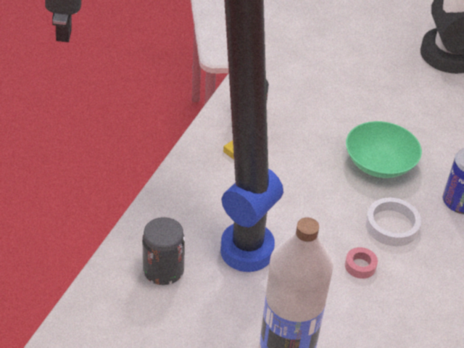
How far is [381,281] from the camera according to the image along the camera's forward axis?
1523 millimetres

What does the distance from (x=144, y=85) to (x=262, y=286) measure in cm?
169.9

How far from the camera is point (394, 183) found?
5.546 feet

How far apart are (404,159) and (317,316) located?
1.794 feet

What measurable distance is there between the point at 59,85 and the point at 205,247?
1.659m

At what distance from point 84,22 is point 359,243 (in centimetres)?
202.9

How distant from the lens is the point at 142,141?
2888 mm

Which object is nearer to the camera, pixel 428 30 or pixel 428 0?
pixel 428 30

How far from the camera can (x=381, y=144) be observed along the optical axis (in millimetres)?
1752

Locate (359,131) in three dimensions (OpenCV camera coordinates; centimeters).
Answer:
(24.7, -8.2, 173.7)

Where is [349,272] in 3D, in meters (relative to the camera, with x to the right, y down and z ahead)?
(0.201, 0.169, 1.528)

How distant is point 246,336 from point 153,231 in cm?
22.4

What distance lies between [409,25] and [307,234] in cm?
102.5

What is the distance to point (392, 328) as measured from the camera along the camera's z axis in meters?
1.456

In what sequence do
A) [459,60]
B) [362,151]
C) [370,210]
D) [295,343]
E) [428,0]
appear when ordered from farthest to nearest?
[428,0] → [459,60] → [362,151] → [370,210] → [295,343]

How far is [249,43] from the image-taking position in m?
1.229

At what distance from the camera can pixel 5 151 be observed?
2.822m

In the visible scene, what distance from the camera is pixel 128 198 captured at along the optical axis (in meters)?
2.710

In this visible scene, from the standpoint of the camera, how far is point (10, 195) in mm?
2692

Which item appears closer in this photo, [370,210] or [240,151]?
[240,151]

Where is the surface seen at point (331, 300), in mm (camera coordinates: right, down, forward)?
(166, 211, 1489)

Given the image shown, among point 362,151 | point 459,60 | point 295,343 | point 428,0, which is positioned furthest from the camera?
point 428,0

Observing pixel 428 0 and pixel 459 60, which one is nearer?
pixel 459 60
